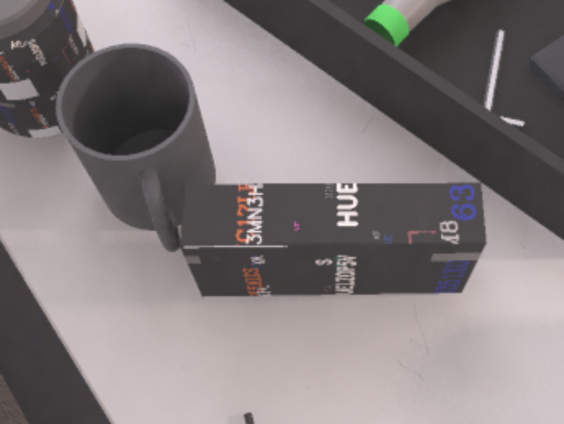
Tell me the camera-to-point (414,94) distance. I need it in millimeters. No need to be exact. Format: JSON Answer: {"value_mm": 544}
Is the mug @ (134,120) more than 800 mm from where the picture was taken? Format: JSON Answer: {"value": false}
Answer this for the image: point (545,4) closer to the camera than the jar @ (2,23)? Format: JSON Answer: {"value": false}
